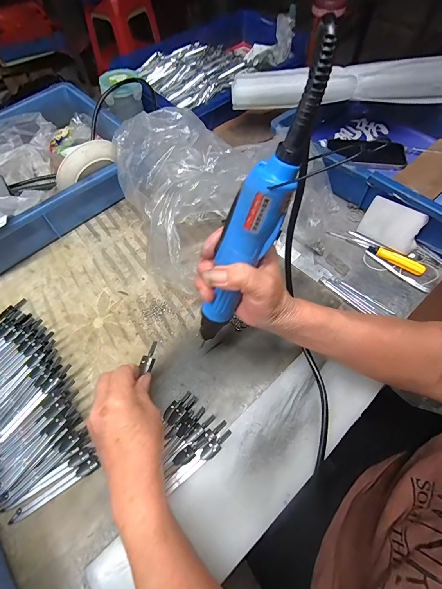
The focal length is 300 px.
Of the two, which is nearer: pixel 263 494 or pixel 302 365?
pixel 263 494

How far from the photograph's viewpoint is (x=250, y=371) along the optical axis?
383 mm

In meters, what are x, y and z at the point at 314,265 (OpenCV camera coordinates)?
(0.146, -0.046, 0.462)

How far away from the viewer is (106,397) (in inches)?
10.52

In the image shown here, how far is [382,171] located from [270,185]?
0.47 meters

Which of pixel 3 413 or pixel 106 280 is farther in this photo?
pixel 106 280

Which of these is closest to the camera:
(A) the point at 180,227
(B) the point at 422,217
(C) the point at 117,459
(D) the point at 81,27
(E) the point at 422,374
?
(C) the point at 117,459

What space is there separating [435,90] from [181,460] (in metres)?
0.69

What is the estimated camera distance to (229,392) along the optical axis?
369 millimetres

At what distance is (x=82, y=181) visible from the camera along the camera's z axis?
0.46 metres

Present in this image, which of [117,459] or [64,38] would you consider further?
[64,38]

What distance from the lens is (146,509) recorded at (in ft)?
0.77

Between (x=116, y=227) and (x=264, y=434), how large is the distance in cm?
40.7

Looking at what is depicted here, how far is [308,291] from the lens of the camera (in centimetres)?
43.3

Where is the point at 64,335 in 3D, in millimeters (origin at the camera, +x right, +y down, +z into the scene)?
(-221, 58, 418)

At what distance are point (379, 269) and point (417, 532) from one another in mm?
324

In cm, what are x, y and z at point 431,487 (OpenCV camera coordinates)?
(17.5, 16.1, 24.6)

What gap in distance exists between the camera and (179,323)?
421 millimetres

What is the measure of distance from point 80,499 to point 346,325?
335 millimetres

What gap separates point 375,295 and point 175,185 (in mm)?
328

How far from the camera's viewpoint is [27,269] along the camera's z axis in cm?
47.6

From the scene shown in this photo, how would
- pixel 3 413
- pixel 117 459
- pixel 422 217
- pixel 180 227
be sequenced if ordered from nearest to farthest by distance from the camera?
pixel 117 459 → pixel 3 413 → pixel 422 217 → pixel 180 227

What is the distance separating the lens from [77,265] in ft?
1.57
